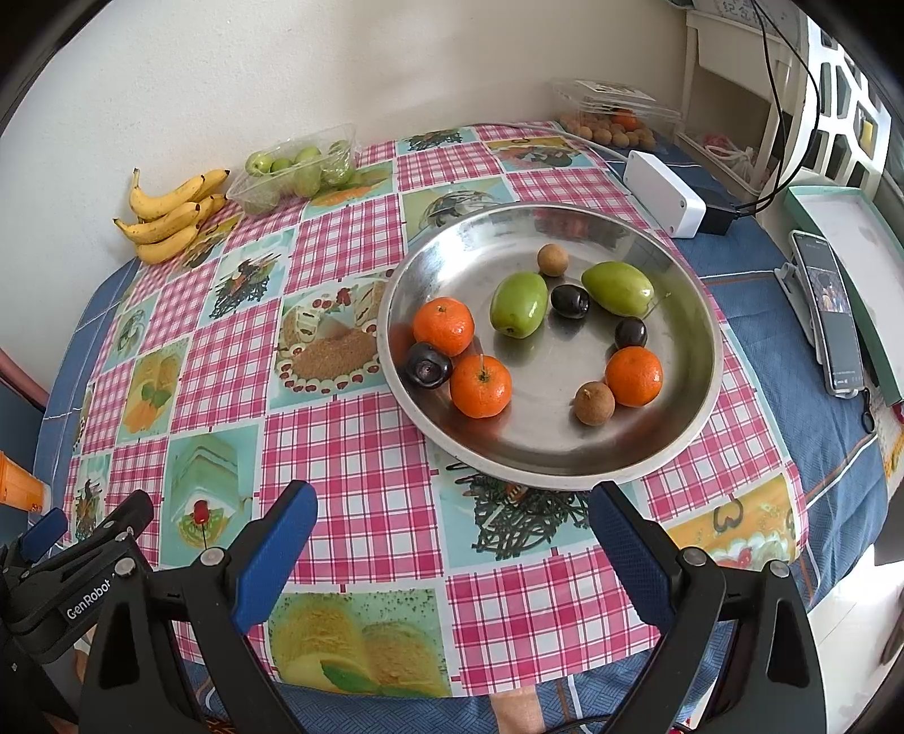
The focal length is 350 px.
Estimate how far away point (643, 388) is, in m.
0.180
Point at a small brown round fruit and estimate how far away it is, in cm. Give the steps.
Location: (594, 403)
Endpoints: (594, 381), (594, 426)
Size in pixels = 426 - 381 = 45 px
Physical size ≈ 2.6 cm
Depth = focal length × physical size / size in pixels = 350 × 2.6 / 45 = 20.2 cm
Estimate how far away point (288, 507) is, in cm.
8.8
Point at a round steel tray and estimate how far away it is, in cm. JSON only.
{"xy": [535, 444], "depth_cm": 20.2}
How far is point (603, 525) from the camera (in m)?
0.094
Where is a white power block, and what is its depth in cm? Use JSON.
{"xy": [666, 197], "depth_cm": 25.6}
